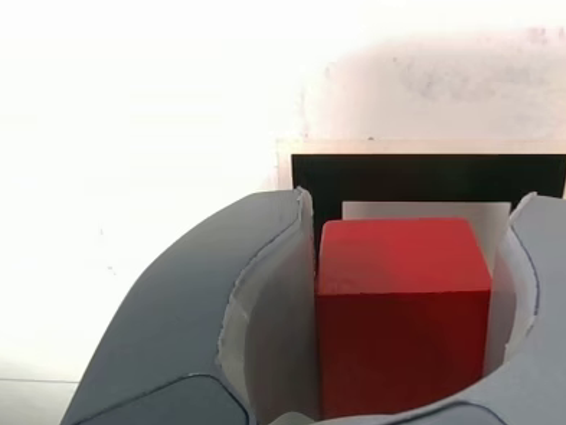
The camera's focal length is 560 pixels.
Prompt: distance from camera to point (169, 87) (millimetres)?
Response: 199 millimetres

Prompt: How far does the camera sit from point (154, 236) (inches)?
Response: 8.8 inches

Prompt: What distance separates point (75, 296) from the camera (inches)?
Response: 9.4 inches

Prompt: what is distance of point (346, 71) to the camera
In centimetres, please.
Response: 18.8 centimetres

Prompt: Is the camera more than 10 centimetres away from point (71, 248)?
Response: yes

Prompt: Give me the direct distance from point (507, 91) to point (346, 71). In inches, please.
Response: 2.1 inches

